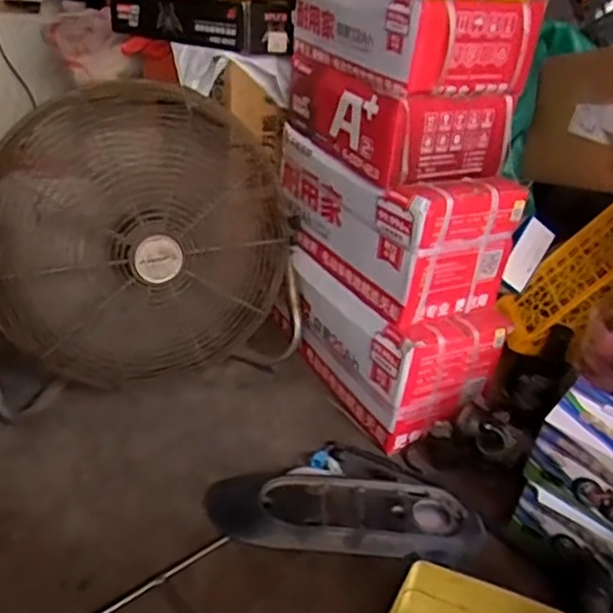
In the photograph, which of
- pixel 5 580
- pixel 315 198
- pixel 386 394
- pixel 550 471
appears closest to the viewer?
pixel 5 580

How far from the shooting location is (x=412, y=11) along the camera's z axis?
77.8 centimetres

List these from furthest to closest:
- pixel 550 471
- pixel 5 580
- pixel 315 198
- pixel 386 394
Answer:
pixel 315 198
pixel 386 394
pixel 550 471
pixel 5 580

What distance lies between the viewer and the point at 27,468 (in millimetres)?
890

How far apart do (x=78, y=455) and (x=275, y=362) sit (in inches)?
15.51

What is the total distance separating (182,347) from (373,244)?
0.334 metres

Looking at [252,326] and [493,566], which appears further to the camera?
[252,326]

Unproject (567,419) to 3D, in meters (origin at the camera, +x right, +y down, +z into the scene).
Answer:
(0.325, 0.140, 0.791)

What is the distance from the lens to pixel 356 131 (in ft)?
3.031

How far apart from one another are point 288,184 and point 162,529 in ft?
2.106

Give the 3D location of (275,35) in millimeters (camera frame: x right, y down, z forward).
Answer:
(-53, -455, 1067)

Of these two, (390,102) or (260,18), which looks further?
(260,18)

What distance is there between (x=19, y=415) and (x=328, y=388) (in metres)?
0.510

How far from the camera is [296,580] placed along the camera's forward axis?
773 mm

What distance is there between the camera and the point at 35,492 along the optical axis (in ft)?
2.797

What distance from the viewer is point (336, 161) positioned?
3.287 ft

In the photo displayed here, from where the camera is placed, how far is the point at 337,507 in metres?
0.872

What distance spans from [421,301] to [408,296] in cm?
2.6

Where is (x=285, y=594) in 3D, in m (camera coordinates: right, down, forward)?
(-0.026, 0.345, 0.761)

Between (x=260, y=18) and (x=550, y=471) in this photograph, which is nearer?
(x=550, y=471)

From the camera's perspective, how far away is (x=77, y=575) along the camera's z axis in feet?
2.476

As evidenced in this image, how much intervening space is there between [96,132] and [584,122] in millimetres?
745

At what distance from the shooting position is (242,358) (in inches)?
46.06
